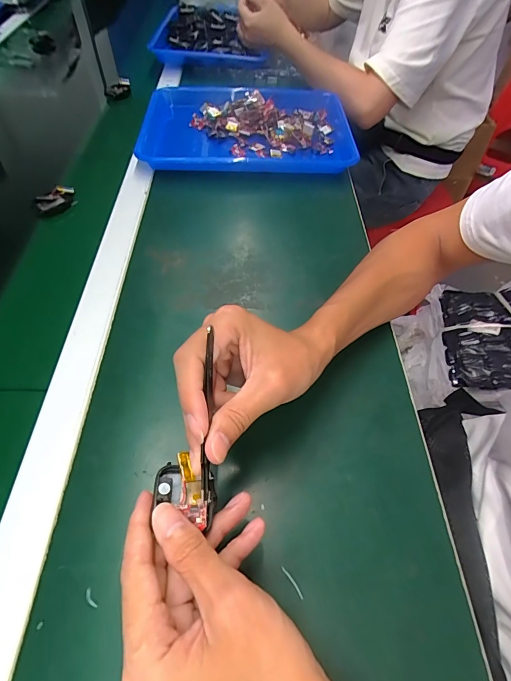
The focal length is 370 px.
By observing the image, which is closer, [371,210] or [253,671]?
[253,671]

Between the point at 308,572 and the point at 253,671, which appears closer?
the point at 253,671

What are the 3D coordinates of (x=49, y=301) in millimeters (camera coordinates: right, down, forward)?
(-346, -66, 616)

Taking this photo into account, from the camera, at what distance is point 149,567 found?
196mm

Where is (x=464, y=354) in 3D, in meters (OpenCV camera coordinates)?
(0.429, 0.027, 0.759)

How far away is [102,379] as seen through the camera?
34.7cm

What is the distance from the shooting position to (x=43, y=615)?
0.245 m

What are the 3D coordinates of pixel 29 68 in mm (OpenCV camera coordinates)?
(-638, -770, 1034)

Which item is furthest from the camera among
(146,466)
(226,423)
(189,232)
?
(189,232)

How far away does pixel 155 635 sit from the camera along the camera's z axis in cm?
17.1

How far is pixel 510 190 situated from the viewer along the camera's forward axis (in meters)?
0.306

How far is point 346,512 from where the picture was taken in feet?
0.947

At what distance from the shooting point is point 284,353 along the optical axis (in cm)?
26.2

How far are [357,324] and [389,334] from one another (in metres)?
0.062

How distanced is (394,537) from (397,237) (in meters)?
0.290

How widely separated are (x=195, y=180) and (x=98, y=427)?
0.401 meters

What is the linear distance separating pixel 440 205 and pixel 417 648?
4.584ft

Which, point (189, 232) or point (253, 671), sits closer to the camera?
point (253, 671)

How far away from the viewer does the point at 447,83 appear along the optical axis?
719 millimetres

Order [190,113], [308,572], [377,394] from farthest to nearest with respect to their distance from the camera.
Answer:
[190,113]
[377,394]
[308,572]

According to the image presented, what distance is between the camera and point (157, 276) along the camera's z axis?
432 millimetres

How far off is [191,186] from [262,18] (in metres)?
0.425

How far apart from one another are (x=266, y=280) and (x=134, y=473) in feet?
0.812
